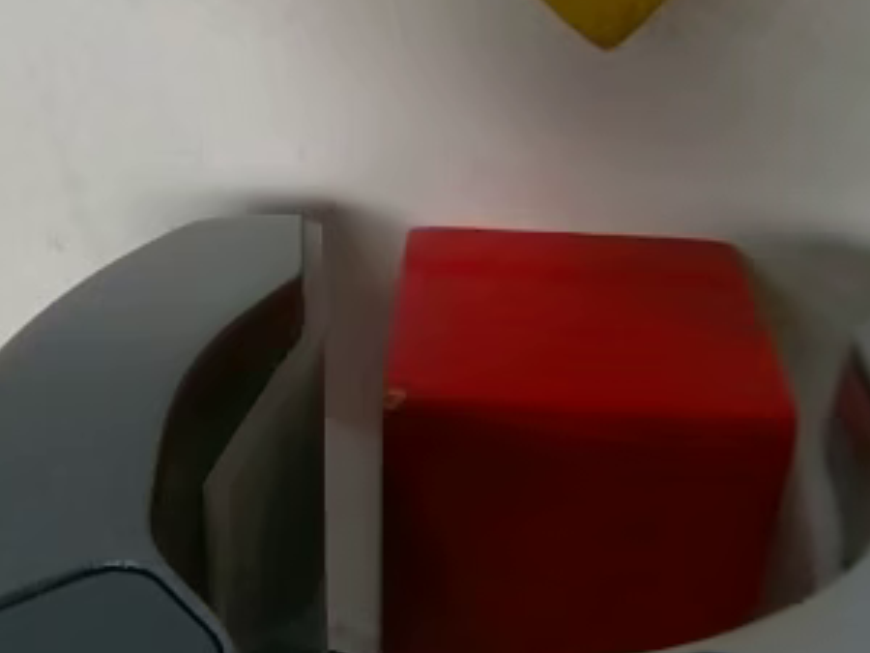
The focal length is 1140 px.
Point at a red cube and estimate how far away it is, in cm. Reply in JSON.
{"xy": [587, 439], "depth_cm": 10.7}
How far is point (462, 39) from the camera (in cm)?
12.9
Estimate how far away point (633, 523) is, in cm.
11.0
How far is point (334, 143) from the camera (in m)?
0.139
